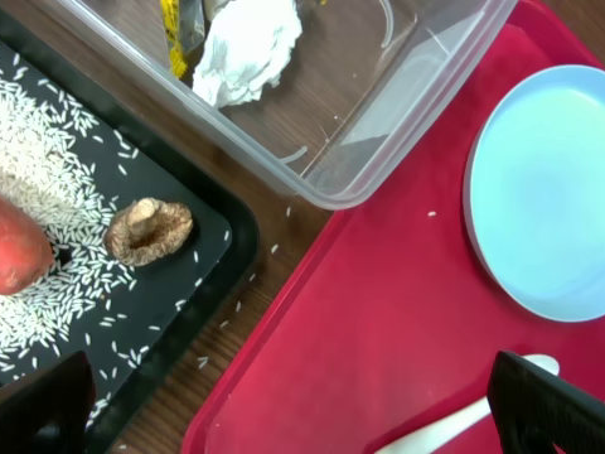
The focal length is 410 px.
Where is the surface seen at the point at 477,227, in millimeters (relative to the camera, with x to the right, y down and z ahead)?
(126, 0, 297)

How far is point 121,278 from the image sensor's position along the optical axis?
23.5cm

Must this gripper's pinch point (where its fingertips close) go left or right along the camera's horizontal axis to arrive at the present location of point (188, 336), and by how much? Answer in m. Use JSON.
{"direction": "left", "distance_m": 0.064}

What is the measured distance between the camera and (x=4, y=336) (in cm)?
21.9

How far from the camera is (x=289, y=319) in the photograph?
0.26 meters

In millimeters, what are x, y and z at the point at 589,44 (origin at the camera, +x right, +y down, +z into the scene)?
(227, -145, 326)

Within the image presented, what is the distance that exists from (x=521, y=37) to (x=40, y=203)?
0.34 m

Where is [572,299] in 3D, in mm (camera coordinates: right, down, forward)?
(208, 56, 315)

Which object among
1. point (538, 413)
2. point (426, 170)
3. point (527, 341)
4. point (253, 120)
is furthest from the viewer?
point (527, 341)

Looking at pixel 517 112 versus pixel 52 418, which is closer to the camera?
pixel 52 418

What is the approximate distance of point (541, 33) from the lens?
30.4 centimetres

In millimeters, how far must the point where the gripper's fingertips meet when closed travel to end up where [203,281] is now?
163

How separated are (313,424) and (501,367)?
20.5 cm

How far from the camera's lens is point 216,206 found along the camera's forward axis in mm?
246

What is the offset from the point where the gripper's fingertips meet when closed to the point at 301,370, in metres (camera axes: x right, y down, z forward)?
(0.002, 0.059, 0.170)

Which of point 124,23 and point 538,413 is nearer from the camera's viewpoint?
point 538,413

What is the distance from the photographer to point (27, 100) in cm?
22.0

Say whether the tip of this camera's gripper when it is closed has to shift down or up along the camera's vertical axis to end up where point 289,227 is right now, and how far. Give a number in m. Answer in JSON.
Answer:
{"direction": "up", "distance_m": 0.034}

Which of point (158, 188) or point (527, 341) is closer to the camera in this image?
point (158, 188)

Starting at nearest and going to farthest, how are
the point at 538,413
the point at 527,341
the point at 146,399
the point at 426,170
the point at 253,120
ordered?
the point at 538,413 < the point at 146,399 < the point at 253,120 < the point at 426,170 < the point at 527,341

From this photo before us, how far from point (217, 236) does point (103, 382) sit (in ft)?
0.35

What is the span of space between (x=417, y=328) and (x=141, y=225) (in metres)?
0.20

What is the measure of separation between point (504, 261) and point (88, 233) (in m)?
0.28

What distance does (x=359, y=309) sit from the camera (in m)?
0.28

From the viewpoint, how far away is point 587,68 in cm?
30.4

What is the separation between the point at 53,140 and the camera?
224mm

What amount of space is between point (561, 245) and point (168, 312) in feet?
0.96
